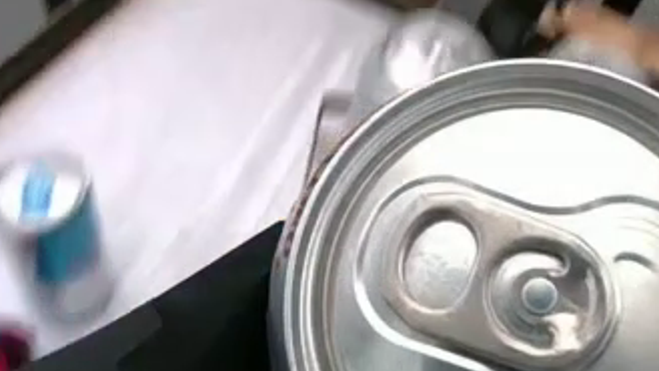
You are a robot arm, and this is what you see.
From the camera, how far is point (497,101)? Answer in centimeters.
around 7.3 centimeters
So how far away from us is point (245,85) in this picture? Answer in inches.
around 24.5 inches
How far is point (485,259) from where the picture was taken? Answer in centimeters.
around 6.8 centimeters
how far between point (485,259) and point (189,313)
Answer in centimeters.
around 3.3 centimeters
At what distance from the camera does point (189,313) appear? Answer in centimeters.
around 7.6 centimeters
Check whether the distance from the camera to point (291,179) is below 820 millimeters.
yep
